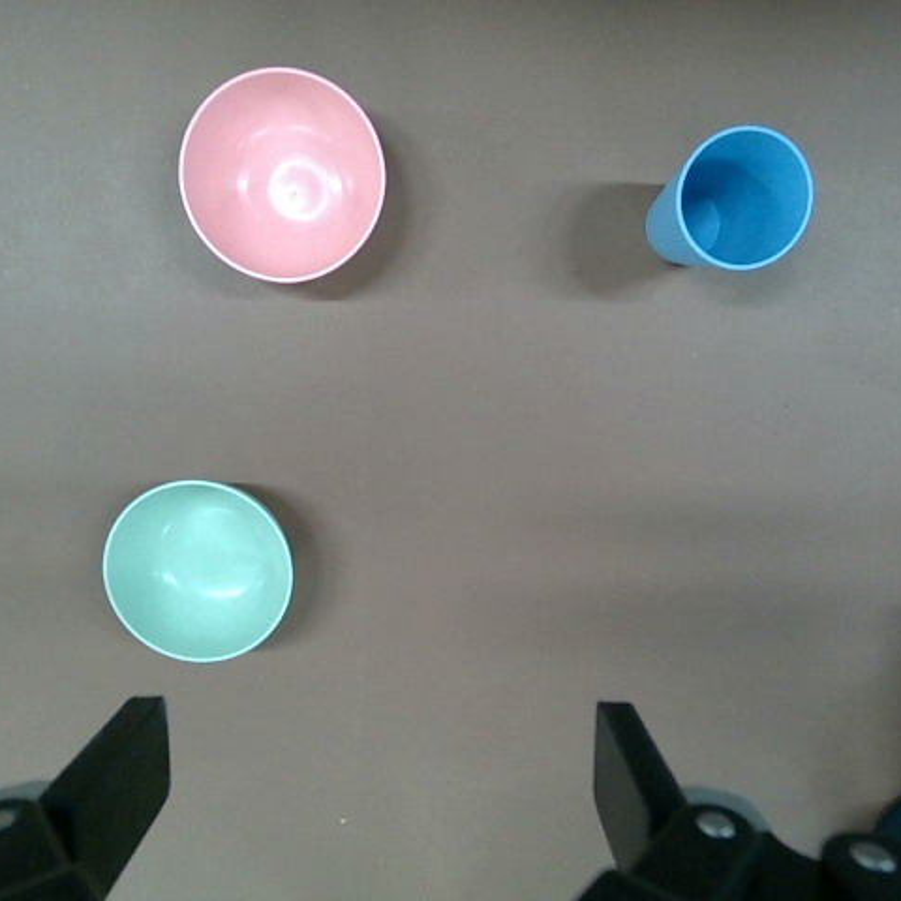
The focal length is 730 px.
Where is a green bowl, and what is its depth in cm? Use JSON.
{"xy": [196, 558], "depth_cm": 56.7}
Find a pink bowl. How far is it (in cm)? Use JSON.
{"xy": [284, 164], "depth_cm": 51.3}
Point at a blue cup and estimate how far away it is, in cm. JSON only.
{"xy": [734, 211], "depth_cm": 51.1}
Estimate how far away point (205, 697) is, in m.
0.59
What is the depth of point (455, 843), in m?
0.61
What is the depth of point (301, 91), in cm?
47.9
